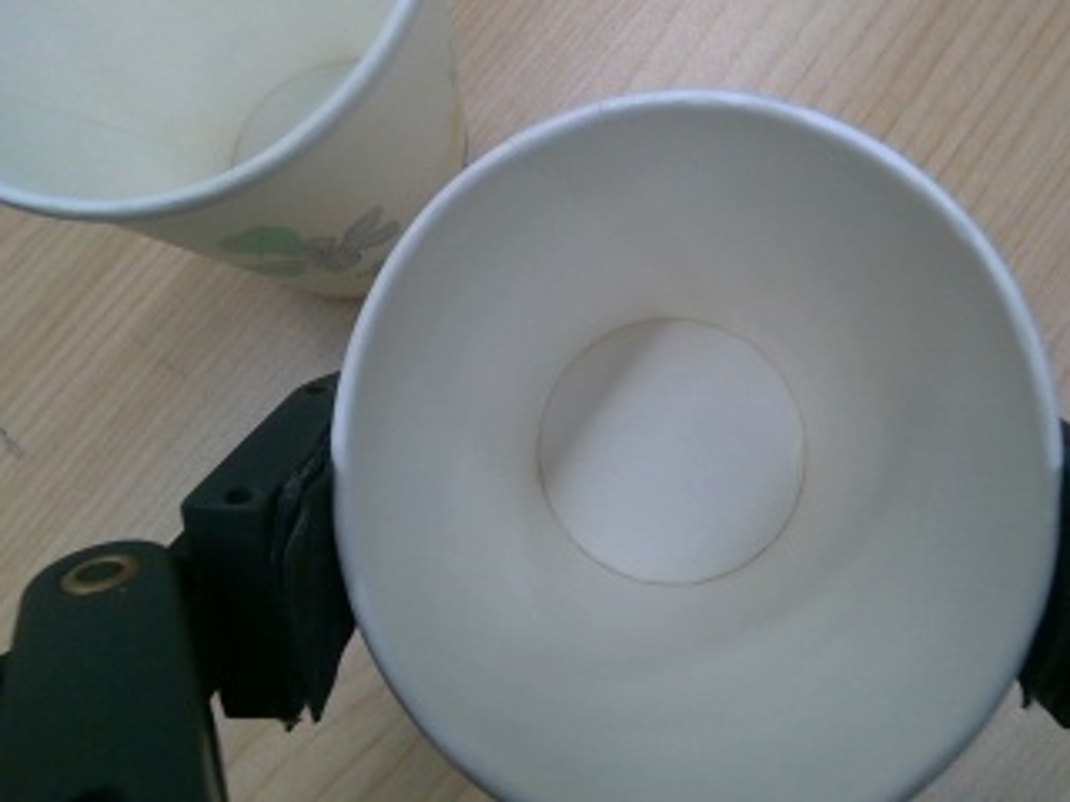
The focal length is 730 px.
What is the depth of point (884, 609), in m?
0.086
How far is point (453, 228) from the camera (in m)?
0.081
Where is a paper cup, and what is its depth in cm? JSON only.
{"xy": [693, 452], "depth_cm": 13.2}
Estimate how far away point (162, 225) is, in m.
0.083
